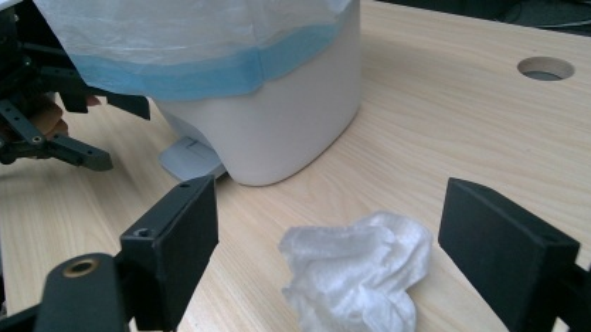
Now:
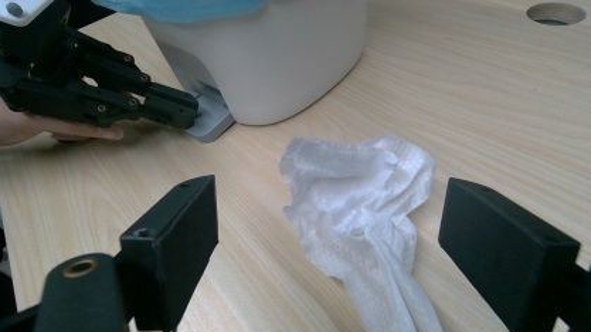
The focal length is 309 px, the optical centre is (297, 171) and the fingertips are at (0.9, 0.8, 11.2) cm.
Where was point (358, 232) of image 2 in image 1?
[356, 314]
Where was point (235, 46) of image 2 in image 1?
[234, 119]
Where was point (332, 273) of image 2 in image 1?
out of view
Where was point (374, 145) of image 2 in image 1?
[371, 222]
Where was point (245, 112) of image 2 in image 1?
[245, 175]
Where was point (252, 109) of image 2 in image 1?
[252, 173]
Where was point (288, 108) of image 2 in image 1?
[287, 169]
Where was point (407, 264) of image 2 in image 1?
out of view
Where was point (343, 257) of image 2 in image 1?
out of view
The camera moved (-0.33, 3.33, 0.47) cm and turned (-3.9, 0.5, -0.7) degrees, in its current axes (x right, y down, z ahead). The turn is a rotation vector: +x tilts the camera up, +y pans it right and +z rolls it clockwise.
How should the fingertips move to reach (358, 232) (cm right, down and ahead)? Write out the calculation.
Match in image 1: (356, 314)
Lens distortion: small
With the camera's turn undone = (356, 314) rotated by (3.9, -0.5, 0.7) degrees = (350, 290)
Disparity in y = 290 − 232 = 58 px
Pixels from centre = 290 − 171 = 119 px
Depth = (focal length × move down − pixels from centre × move ahead) / disparity = (309 × 3.33 − 119 × 0.47) / 58 = (1028.97 − 55.93) / 58 = 973.04 / 58 = 16.8 cm
Right of the camera = (x − centre x) × depth / focal length = (358 − 297) × 16.8 / 309 = 3.3 cm
Down from the camera = (y − centre y) × depth / focal length = (232 − 171) × 16.8 / 309 = 3.3 cm
From the fingertips = (right, down, depth) − fingertips = (3.3, 3.3, 16.8) − (0.9, 0.8, 11.2) = (2.4, 2.5, 5.6) cm
Between the fingers? no
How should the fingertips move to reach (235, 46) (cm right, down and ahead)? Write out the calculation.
Match in image 1: (234, 119)
Lens distortion: small
With the camera's turn undone = (234, 119) rotated by (3.9, -0.5, 0.7) degrees = (231, 96)
Disparity in y = 96 − 46 = 50 px
Pixels from centre = 96 − 171 = -75 px
Depth = (focal length × move down − pixels from centre × move ahead) / disparity = (309 × 3.33 − (-75) × 0.47) / 50 = (1028.97 − (-35.25)) / 50 = 1064.22 / 50 = 21.3 cm
Right of the camera = (x − centre x) × depth / focal length = (235 − 297) × 21.3 / 309 = -4.3 cm
Down from the camera = (y − centre y) × depth / focal length = (46 − 171) × 21.3 / 309 = -8.6 cm
From the fingertips = (right, down, depth) − fingertips = (-4.3, -8.6, 21.3) − (0.9, 0.8, 11.2) = (-5.2, -9.4, 10.1) cm
Between the fingers? no
